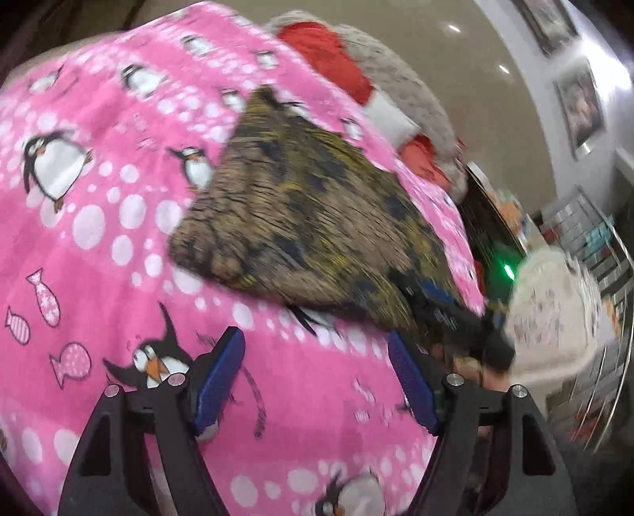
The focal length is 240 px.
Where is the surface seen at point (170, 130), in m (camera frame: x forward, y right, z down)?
(0.140, -0.111, -0.103)

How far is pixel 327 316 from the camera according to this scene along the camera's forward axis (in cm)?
16.4

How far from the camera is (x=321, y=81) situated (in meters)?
0.33

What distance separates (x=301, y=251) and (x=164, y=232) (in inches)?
3.33

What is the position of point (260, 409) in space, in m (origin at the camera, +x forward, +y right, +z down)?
(0.099, -0.027, 0.068)

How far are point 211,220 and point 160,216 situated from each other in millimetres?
31

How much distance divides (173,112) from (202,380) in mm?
202

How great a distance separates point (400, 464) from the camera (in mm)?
126

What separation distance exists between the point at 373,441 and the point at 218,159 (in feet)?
0.74

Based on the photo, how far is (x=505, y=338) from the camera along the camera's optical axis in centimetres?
16.4

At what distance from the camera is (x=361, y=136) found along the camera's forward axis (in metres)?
0.38

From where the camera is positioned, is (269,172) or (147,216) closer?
(147,216)

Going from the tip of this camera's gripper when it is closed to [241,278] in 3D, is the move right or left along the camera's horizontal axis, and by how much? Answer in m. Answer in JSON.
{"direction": "left", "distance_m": 0.040}

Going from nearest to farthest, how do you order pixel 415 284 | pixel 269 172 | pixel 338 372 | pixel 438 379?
pixel 438 379 < pixel 338 372 < pixel 269 172 < pixel 415 284

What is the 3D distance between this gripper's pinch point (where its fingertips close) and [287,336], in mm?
20

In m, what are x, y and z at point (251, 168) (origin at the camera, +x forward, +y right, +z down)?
(0.158, -0.047, -0.069)

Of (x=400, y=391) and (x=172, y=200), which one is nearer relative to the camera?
(x=172, y=200)

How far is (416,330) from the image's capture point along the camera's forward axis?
0.21 metres

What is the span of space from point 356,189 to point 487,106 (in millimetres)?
1571

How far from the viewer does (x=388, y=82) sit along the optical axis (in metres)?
0.81

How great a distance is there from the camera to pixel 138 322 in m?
0.08

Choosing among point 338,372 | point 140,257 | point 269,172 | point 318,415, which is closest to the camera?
point 140,257

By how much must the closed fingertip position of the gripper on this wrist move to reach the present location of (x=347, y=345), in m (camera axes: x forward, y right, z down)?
(0.034, 0.022, 0.021)

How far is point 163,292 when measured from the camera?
0.10 meters

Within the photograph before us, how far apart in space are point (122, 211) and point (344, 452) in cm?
18.0

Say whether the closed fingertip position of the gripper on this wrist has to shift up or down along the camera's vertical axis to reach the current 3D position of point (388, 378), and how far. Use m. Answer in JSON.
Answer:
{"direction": "down", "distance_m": 0.054}

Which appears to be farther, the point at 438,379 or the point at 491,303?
the point at 491,303
